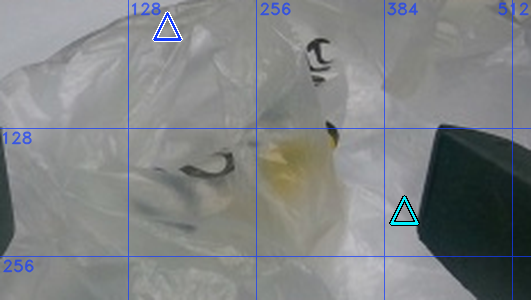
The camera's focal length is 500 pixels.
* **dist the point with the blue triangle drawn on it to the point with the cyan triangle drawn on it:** 21.3cm.
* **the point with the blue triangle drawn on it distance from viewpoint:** 19.9cm.
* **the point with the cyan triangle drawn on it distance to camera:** 34.3cm.
